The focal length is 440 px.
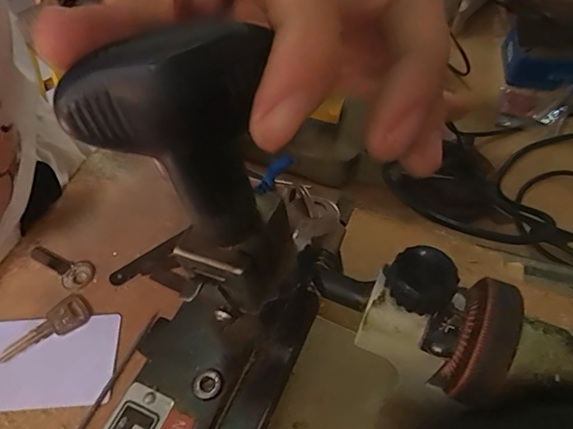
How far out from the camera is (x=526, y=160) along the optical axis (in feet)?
1.780

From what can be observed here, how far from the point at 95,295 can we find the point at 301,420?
0.528 feet

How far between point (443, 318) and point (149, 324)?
0.647ft

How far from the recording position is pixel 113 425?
5.66 inches

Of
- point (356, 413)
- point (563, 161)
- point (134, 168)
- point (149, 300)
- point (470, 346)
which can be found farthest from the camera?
point (563, 161)

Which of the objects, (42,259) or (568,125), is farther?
(568,125)

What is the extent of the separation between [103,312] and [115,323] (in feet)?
0.037

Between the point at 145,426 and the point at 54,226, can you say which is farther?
the point at 54,226

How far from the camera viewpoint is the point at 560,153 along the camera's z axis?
550 mm

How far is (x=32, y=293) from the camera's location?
0.284 metres

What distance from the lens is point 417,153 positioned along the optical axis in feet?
1.636

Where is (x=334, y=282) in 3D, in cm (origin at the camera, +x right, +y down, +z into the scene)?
(1.6, 2.3, 14.9)

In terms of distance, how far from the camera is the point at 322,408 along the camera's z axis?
20.0 centimetres

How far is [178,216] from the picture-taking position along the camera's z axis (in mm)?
316

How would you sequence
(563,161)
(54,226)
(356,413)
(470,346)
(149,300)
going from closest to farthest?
(470,346)
(356,413)
(149,300)
(54,226)
(563,161)

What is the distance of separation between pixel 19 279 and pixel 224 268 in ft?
0.748

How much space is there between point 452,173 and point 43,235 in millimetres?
388

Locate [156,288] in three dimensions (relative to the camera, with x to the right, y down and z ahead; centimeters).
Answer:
(-8.5, 4.9, 28.6)

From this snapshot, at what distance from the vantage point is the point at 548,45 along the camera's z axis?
66.2 cm

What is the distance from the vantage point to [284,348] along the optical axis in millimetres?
155

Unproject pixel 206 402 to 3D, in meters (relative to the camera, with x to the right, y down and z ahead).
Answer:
(-0.027, 0.063, 0.145)

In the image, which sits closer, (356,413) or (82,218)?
(356,413)

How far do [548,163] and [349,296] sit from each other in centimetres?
50.0
